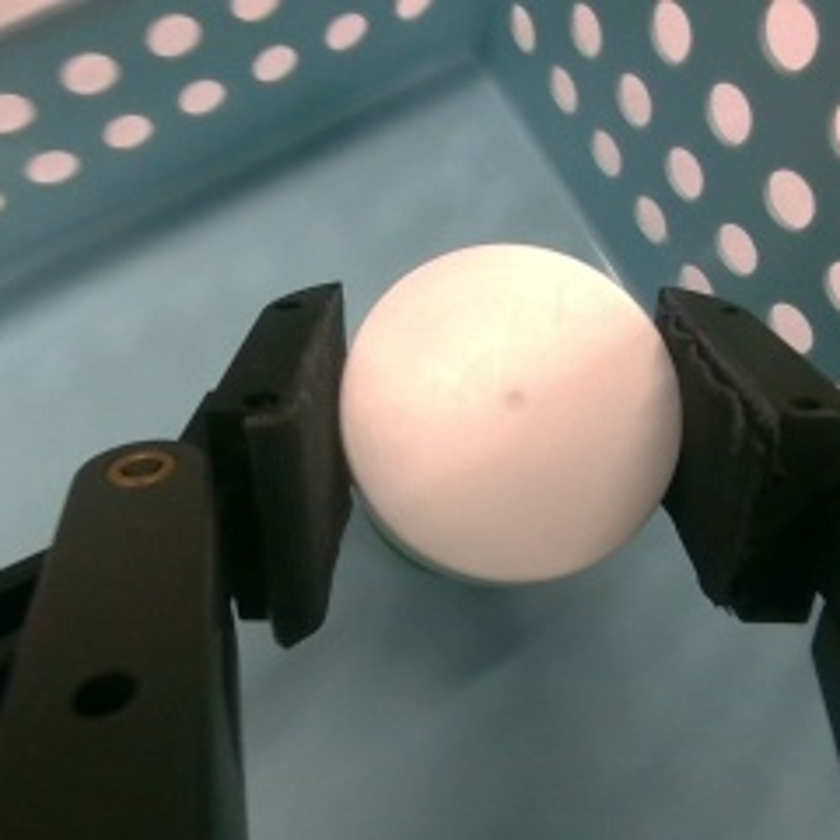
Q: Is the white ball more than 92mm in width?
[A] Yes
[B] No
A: [B] No
